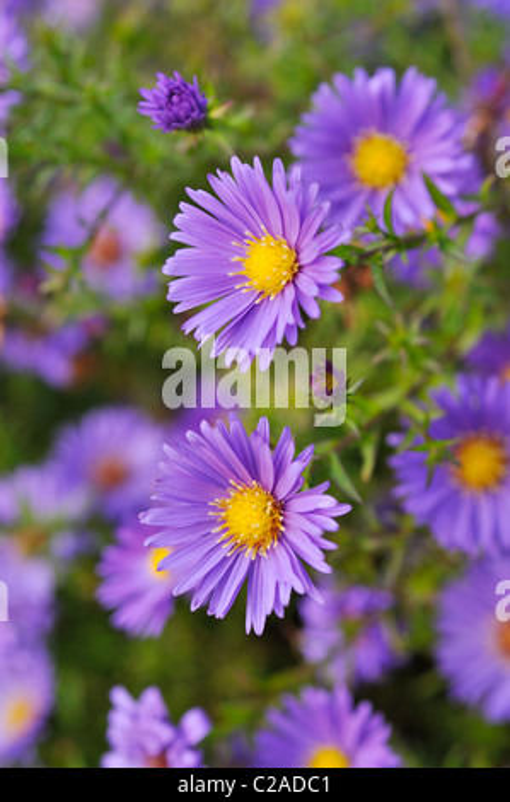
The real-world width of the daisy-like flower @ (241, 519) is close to 3.1 cm.
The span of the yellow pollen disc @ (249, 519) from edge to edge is 1.0 cm.
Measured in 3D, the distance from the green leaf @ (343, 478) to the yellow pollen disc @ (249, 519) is 1.8 cm.
